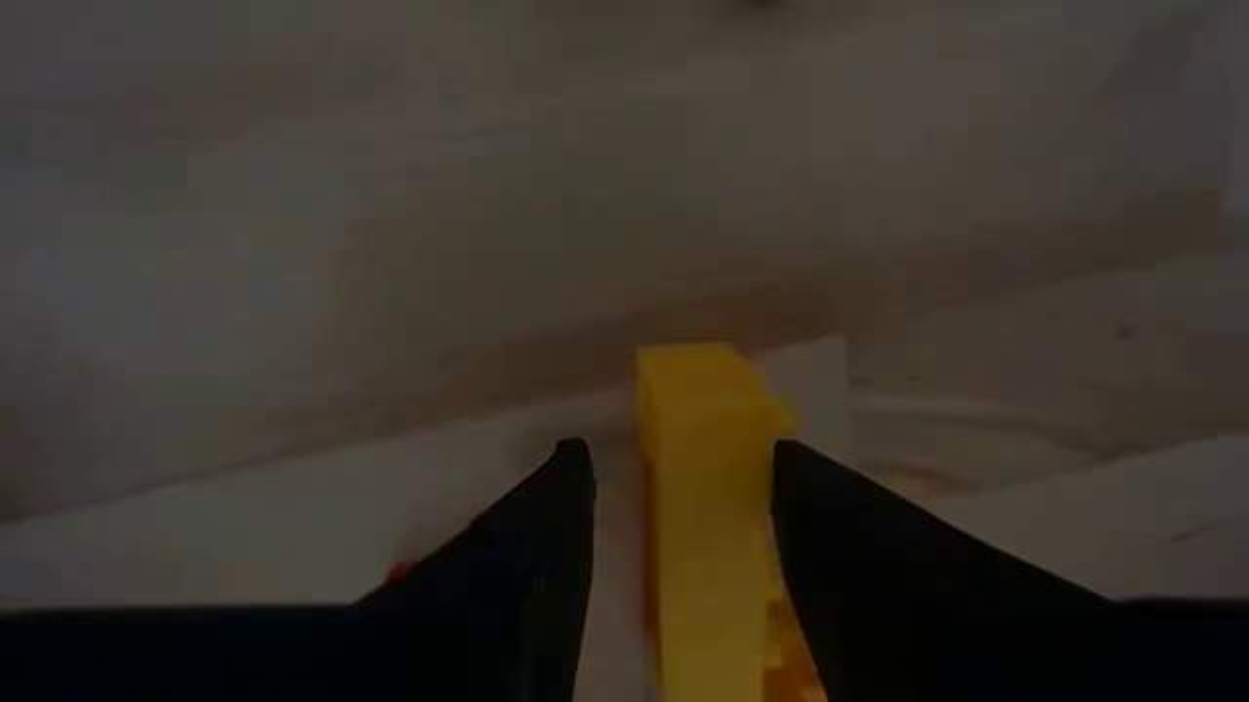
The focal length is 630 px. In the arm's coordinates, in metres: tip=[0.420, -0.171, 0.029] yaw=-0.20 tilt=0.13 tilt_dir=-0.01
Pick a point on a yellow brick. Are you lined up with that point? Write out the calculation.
Yellow brick: at (703, 509)
Spot straight below the gripper: (687, 467)
Error right in the image ≈ 0.002 m
Error up in the image ≈ -0.005 m
Image right, in the arm's axes = (cos(yaw), sin(yaw)) = (cos(-0.20), sin(-0.20)) = (0.980, -0.199)
Image up, in the arm's axes = (-sin(yaw), cos(yaw)) = (0.199, 0.980)
Move = error right · image right + error up · image up = 0.002 · (0.980, -0.199) + (-0.005) · (0.199, 0.980) = (0.001, -0.005) m
Goal = tip + move = (0.420, -0.171) + (0.001, -0.005) = (0.421, -0.176) m
Length of the move = √(0.001² + (-0.005)²) = 0.005 m
Lined up (within 0.02 m)? 0.005 < 0.02, so yes
